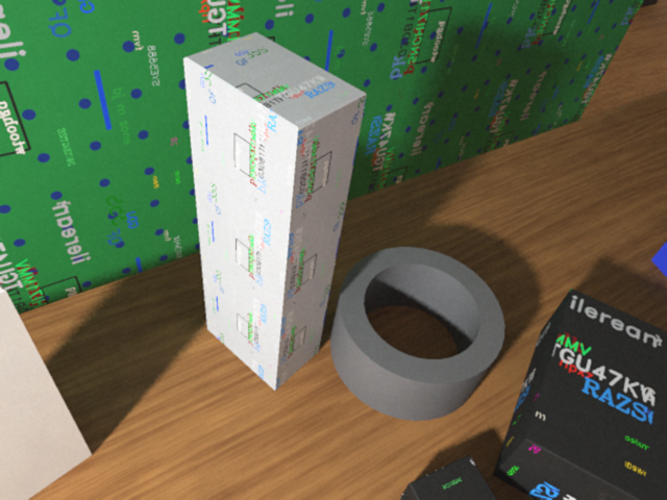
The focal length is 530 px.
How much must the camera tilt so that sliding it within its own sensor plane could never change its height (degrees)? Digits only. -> 43
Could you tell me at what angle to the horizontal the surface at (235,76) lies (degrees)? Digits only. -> 0
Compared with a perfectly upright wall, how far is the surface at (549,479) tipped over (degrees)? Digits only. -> 0
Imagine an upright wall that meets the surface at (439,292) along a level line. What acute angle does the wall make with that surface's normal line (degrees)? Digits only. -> 90
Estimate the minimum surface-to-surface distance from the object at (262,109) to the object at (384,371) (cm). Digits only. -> 0.9
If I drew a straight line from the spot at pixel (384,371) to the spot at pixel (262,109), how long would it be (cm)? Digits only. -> 17.3
